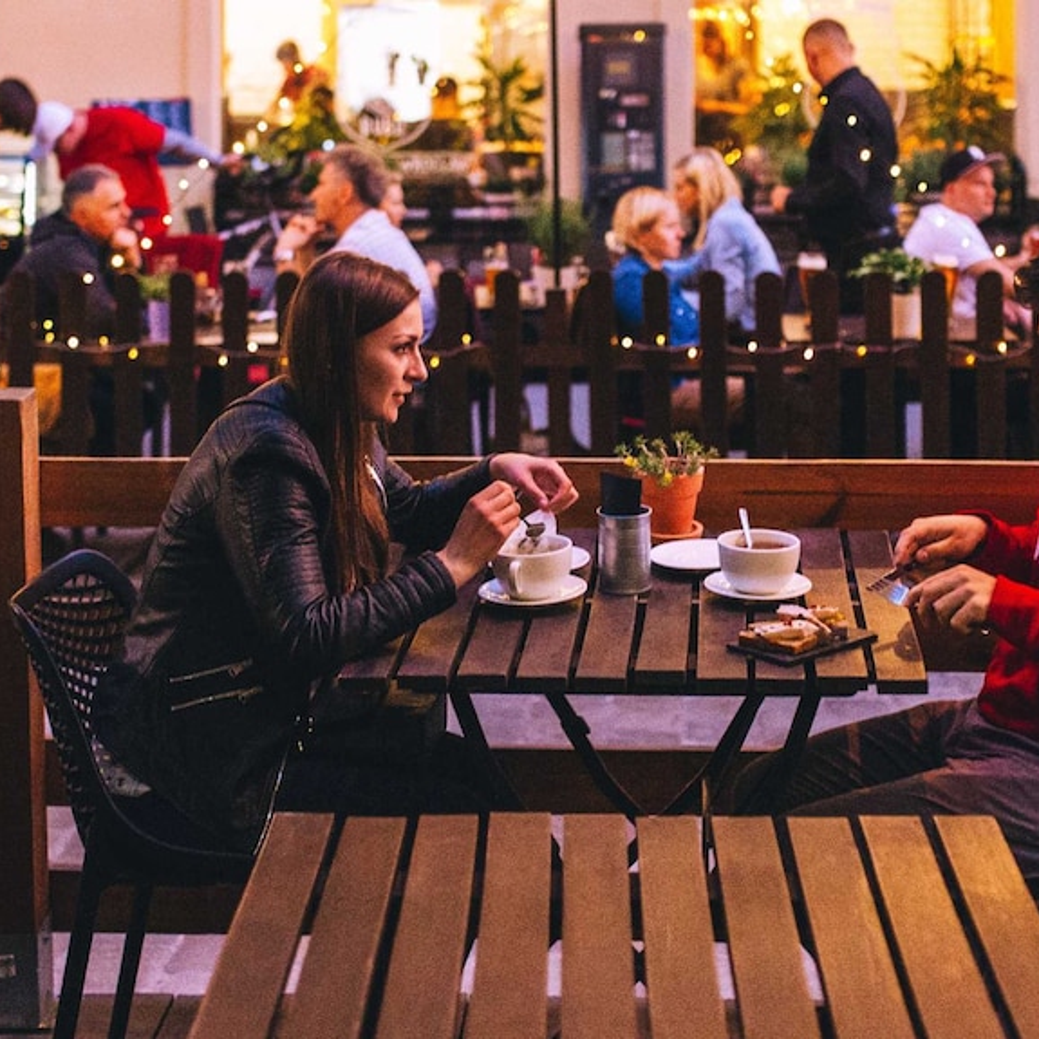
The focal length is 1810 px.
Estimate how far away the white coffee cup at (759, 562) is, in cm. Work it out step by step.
Opposite edges: (718, 555), (801, 555)
True span ≈ 11.6 cm
Apparent span = 801 − 718 = 83 px
Depth = focal length × true span ÷ apparent span = 1810 × 11.6 ÷ 83 = 253.0 cm
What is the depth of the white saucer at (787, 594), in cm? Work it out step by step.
Opposite edges: (701, 586), (811, 588)
True span ≈ 15.6 cm
Apparent span = √((811 − 701)² + (588 − 586)²) = 110 px
Depth = focal length × true span ÷ apparent span = 1810 × 15.6 ÷ 110 = 256.7 cm
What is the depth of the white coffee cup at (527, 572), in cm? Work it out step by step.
Opposite edges: (493, 567), (571, 567)
True span ≈ 11.0 cm
Apparent span = 571 − 493 = 78 px
Depth = focal length × true span ÷ apparent span = 1810 × 11.0 ÷ 78 = 255.3 cm
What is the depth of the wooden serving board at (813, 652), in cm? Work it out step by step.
Opposite edges: (728, 649), (877, 640)
True span ≈ 18.8 cm
Apparent span = √((877 − 728)² + (649 − 640)²) = 149 px
Depth = focal length × true span ÷ apparent span = 1810 × 18.8 ÷ 149 = 228.4 cm
